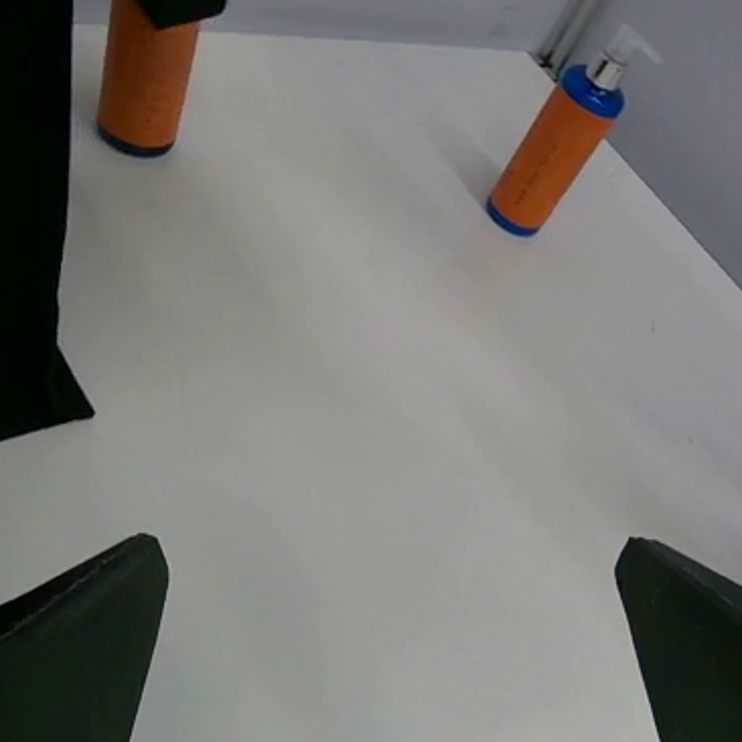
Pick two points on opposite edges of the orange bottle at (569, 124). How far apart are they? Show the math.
Physical span ≈ 18.0 cm
Edge pixels: (499, 225), (634, 33)
Apparent span = √((634 - 499)² + (225 - 33)²) = 235 px
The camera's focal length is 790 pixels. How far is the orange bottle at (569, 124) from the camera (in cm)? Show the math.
Depth = focal length · physical span / apparent span = 790 · 18.0 / 235 = 60.5 cm
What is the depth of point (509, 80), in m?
0.873
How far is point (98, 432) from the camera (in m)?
0.423
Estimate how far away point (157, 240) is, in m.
0.521
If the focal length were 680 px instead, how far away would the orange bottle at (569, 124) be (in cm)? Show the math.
Depth = focal length · physical span / apparent span = 680 · 18.0 / 235 = 52.1 cm
